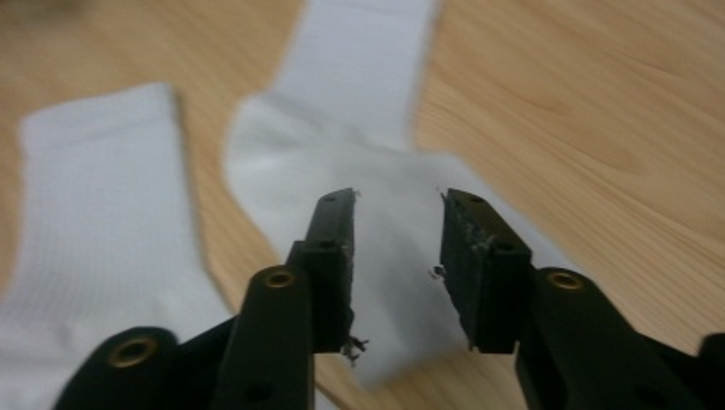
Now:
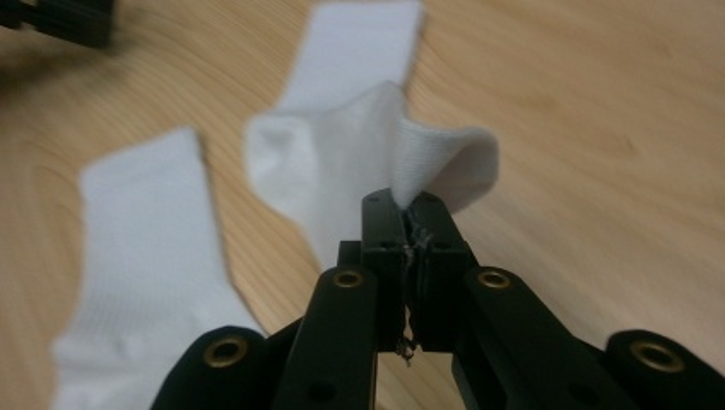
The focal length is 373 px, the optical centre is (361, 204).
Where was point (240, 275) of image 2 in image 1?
[216, 261]
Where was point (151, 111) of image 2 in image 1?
[117, 59]
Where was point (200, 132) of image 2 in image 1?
[177, 91]
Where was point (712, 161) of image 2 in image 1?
[714, 186]
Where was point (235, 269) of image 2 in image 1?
[210, 253]
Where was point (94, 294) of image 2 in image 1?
[34, 269]
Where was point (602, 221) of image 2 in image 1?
[607, 236]
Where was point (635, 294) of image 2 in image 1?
[634, 315]
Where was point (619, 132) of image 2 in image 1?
[629, 146]
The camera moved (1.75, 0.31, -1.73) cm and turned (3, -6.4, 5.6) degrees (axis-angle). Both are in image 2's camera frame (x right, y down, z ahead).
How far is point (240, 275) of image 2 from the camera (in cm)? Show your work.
Match in image 1: (216, 261)
Lens distortion: small
Corrected for the turn = (216, 261) rotated by (-3, 6.4, -5.6) degrees = (268, 290)
Disparity in x = 268 - 240 = 28 px
Pixels from centre = 268 - 361 = -93 px
Depth = (focal length * move right - pixels from centre * move ahead) / disparity = (373 * 1.75 - (-93) * (-1.73)) / 28 = (652.75 - 160.89) / 28 = 491.86 / 28 = 17.6 cm
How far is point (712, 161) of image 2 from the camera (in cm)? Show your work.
Match in image 1: (714, 186)
Lens distortion: small
Corrected for the turn = (714, 186) rotated by (-3, 6.4, -5.6) degrees = (798, 164)
Disparity in x = 798 - 712 = 86 px
Pixels from centre = 798 - 361 = 437 px
Depth = (focal length * move right - pixels from centre * move ahead) / disparity = (373 * 1.75 - 437 * (-1.73)) / 86 = (652.75 - (-756.01)) / 86 = 1408.76 / 86 = 16.4 cm
